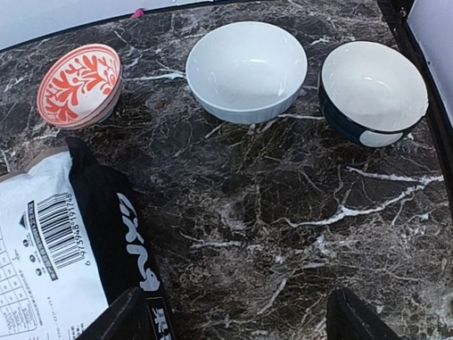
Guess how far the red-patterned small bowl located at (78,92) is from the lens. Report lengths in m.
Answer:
0.357 metres
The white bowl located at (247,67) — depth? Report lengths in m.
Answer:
0.332 metres
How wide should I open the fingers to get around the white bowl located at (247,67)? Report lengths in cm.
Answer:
11.6 centimetres
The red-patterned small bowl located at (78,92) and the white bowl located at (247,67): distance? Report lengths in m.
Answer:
0.219 metres
